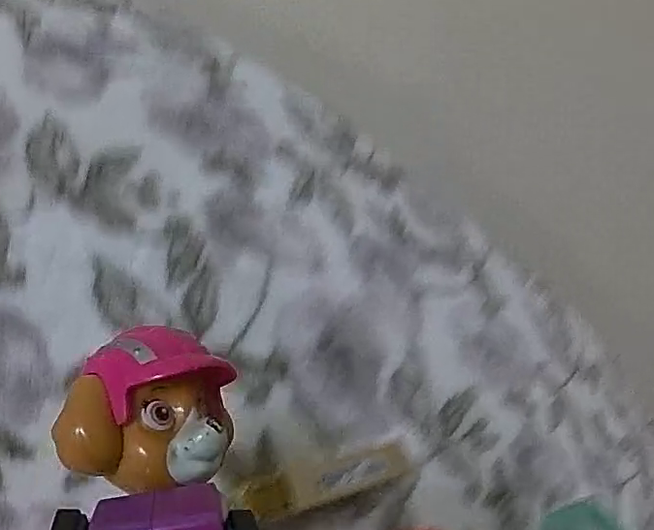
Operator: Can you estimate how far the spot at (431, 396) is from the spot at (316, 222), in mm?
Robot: 109 millimeters
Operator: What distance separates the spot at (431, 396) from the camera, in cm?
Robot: 29.8 centimeters
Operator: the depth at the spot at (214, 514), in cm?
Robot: 10.0 centimeters
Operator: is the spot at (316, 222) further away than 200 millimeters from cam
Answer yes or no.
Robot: yes
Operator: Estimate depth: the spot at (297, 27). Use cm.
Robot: 39.4 centimeters
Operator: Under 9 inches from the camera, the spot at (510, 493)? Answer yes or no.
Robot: no
